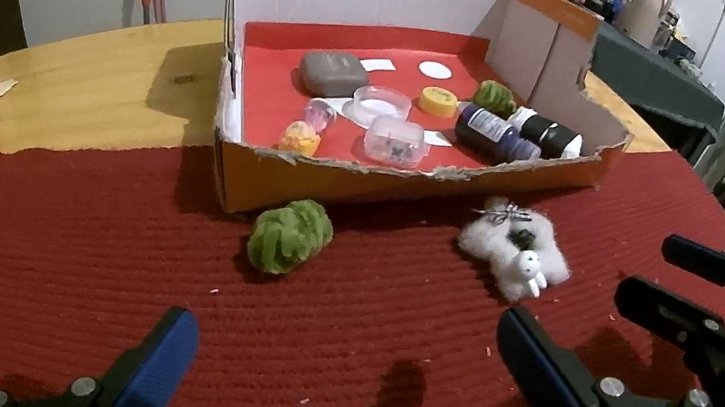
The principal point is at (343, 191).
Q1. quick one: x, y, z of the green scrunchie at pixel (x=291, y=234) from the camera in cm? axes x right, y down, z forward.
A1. -2.2, 1.1, 14.3

